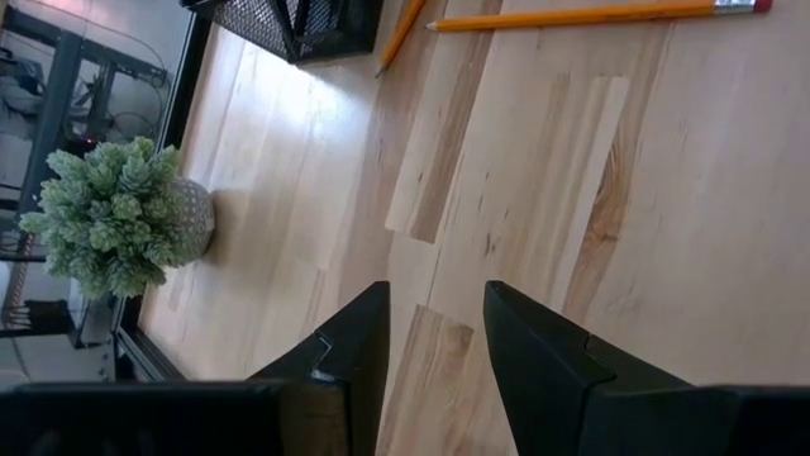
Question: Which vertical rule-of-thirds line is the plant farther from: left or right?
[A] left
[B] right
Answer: B

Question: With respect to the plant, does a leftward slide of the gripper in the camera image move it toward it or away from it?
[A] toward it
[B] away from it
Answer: A

